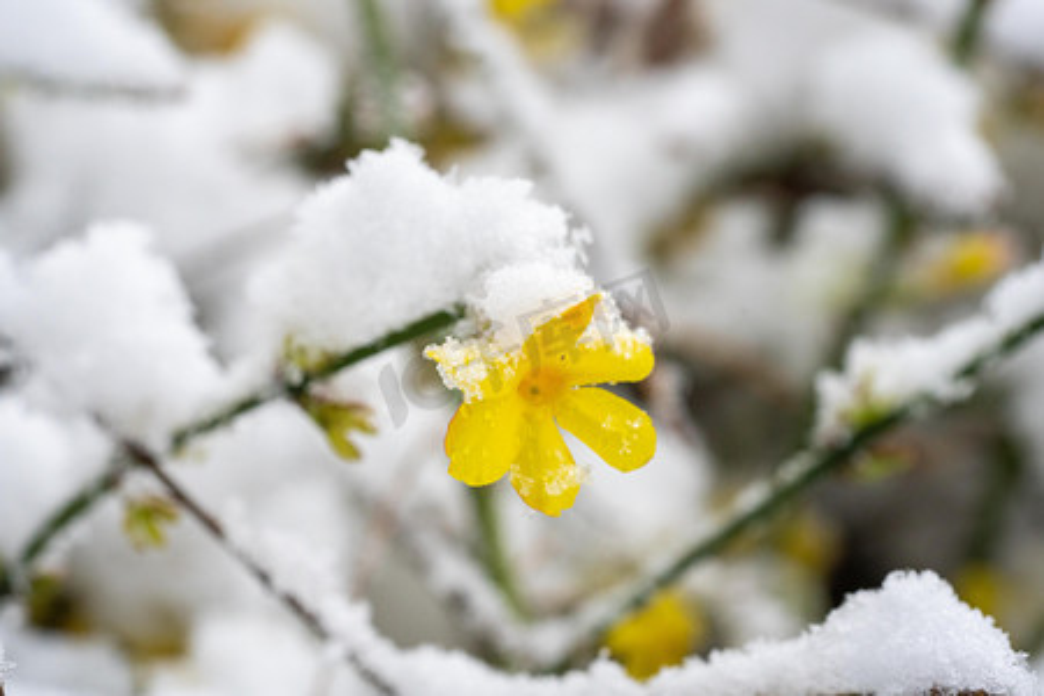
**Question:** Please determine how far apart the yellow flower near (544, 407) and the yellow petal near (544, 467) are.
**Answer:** 0.3 inches.

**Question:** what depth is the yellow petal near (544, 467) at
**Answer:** 5.5 inches.

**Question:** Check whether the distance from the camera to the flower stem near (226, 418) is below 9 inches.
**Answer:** Yes.

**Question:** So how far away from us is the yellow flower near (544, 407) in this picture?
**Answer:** 5.7 inches.

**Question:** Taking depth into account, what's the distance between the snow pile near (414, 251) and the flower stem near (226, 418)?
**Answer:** 1.3 inches.

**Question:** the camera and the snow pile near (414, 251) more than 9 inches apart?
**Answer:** No.

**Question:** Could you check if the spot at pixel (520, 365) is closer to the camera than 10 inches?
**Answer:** Yes.

